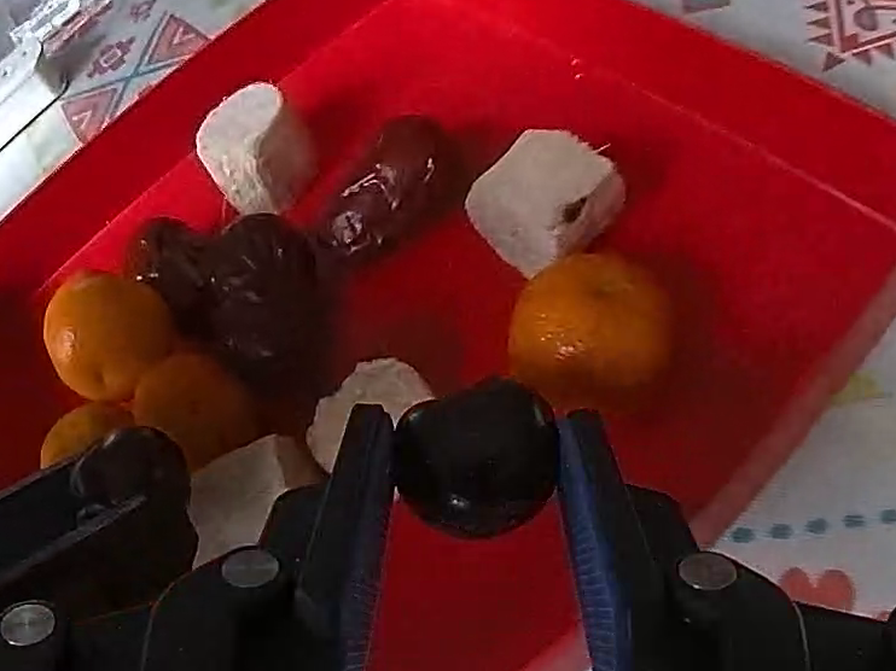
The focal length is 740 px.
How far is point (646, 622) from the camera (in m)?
0.072
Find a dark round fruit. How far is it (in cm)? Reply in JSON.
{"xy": [475, 461], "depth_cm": 11.3}
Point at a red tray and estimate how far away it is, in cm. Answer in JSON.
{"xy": [783, 211], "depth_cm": 18.1}
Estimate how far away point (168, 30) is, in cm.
35.8
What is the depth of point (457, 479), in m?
0.112
